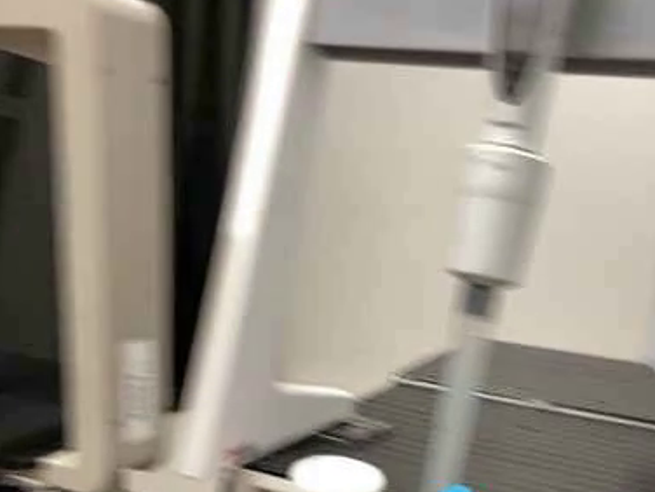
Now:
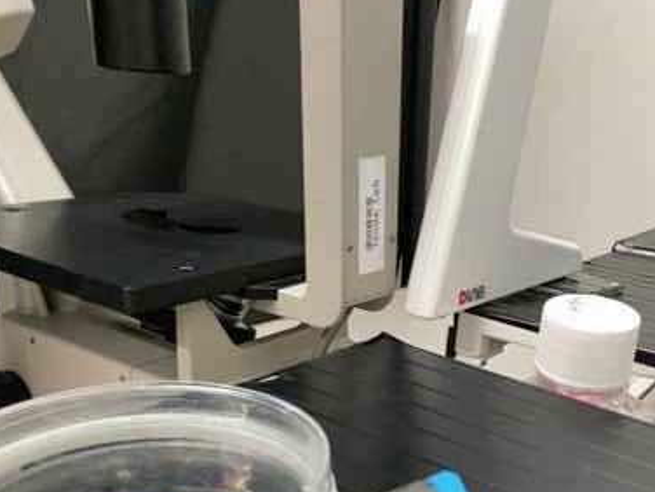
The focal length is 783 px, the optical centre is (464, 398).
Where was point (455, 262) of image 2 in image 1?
[223, 426]
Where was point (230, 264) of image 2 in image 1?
out of view
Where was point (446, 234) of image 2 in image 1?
[213, 403]
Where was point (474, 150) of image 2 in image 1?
[236, 329]
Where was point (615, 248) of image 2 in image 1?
[392, 381]
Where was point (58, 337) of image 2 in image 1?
out of view
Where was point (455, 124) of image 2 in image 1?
[217, 307]
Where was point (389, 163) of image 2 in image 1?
[155, 342]
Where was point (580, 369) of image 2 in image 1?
out of view
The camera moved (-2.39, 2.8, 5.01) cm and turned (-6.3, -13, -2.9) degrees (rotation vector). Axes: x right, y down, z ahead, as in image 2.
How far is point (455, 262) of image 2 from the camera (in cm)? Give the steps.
Same point in image 1: (223, 426)
Lens distortion: small
Corrected for the turn = (223, 426) rotated by (6.3, 13, 2.9) degrees = (409, 333)
Parallax in y = 333 - 262 = 71 px
Pixels from centre = 333 - 398 = -65 px
Depth = (focal length × move down - pixels from centre × move ahead) / parallax = (783 × 2.8 - (-65) × 5.01) / 71 = (2192.4 - (-325.65)) / 71 = 2518.05 / 71 = 35.5 cm
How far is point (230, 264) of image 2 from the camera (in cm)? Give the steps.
Same point in image 1: out of view, so can't triangulate
Estimated depth ≈ 36.1 cm
